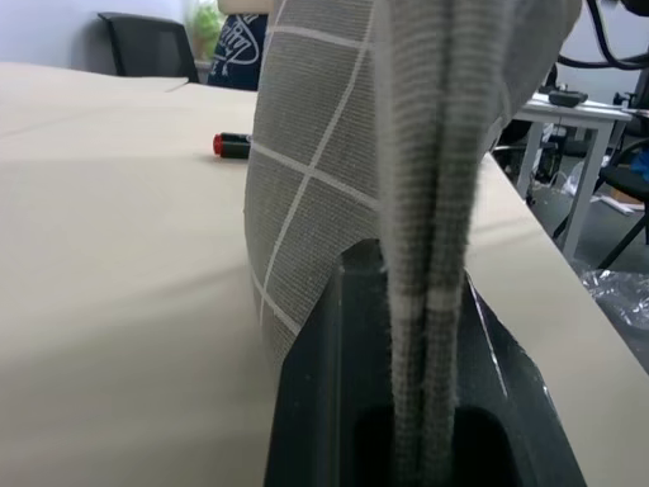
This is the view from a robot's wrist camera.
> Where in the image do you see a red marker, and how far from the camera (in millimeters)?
231,146, 404 mm
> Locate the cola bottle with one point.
The camera can't see the cola bottle from here.
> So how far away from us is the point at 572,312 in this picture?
About 245 mm from the camera.
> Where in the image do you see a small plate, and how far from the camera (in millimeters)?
The camera can't see the small plate from here.
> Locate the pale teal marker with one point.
I can't tell, because I don't see any pale teal marker.
